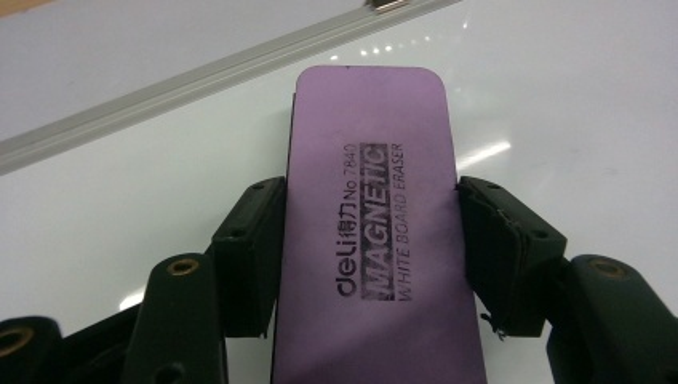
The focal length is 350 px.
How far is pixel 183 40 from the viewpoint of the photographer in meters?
0.186

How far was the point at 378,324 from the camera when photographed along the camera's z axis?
0.077m

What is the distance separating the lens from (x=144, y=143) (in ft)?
0.495

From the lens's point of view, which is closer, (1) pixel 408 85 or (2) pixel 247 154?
(1) pixel 408 85

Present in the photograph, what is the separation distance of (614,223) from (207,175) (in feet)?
0.507

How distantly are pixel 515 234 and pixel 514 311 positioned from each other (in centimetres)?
1.6

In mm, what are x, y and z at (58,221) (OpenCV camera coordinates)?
(-113, 12, 138)

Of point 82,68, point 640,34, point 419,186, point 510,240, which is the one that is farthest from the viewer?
point 82,68

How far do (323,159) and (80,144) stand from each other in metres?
0.126

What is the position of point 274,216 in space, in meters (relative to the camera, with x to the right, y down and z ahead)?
(-0.015, 0.006, 0.080)

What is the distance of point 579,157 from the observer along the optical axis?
13.4cm

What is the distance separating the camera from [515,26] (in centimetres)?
16.4

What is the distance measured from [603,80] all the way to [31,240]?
245 millimetres

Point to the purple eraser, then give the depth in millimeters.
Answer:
(371, 240), 85 millimeters

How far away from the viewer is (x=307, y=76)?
10.6 cm

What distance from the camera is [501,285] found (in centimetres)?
7.2

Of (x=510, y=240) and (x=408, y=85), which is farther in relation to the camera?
(x=408, y=85)

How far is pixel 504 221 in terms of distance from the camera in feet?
0.234
